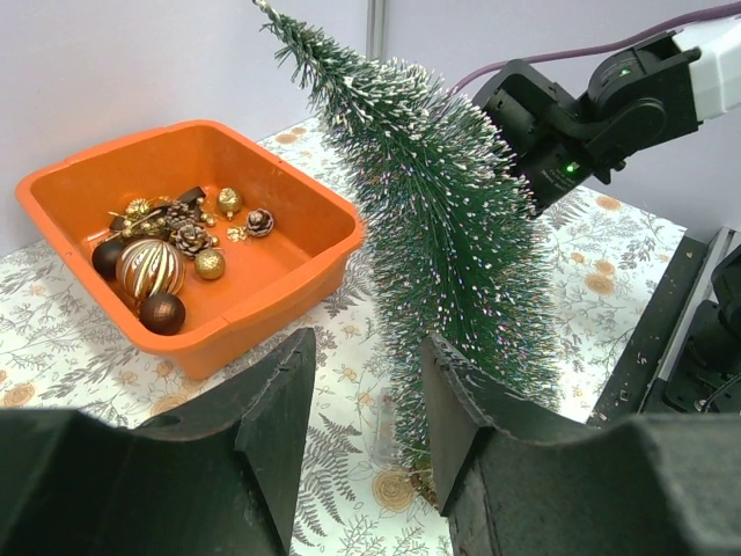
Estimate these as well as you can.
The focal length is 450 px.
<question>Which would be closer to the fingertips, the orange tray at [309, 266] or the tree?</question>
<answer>tree</answer>
